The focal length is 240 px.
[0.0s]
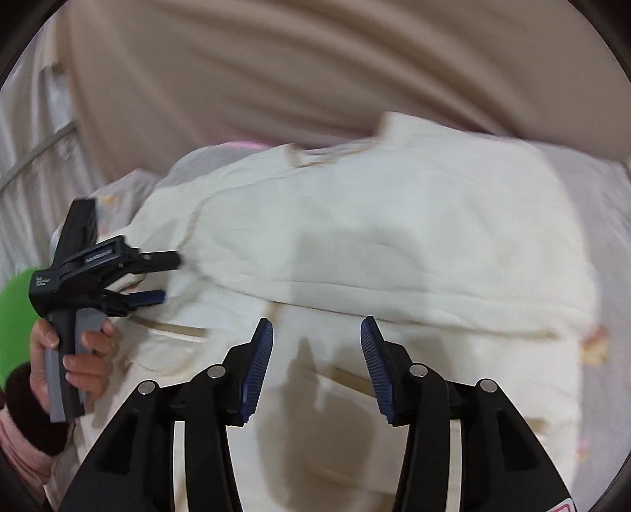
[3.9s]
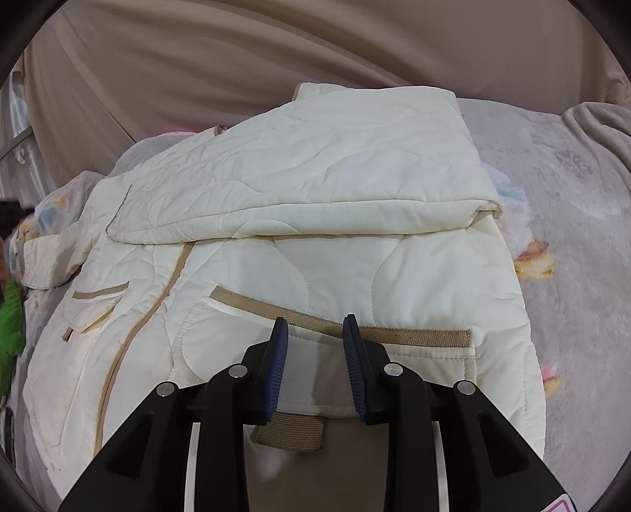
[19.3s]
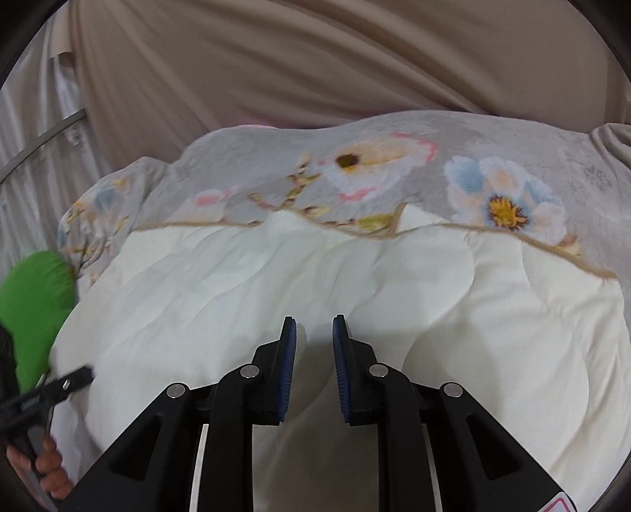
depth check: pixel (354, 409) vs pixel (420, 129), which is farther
pixel (420, 129)
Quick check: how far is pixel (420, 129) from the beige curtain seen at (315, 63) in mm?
223mm
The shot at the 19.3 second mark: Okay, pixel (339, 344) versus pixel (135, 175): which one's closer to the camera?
pixel (339, 344)
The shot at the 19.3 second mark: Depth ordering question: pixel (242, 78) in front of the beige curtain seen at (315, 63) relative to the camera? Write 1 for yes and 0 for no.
0
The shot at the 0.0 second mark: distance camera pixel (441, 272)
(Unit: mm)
151mm
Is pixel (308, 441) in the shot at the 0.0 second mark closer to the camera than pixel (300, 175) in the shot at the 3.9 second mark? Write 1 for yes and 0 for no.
1
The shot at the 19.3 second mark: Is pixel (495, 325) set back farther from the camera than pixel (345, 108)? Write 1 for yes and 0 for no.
0
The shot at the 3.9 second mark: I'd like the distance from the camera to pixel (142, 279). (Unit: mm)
193mm
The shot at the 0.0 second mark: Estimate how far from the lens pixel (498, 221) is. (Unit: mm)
149mm
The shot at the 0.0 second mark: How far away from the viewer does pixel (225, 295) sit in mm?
223mm
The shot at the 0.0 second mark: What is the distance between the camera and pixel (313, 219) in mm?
215mm
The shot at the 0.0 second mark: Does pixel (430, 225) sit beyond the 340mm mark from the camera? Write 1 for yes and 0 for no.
0
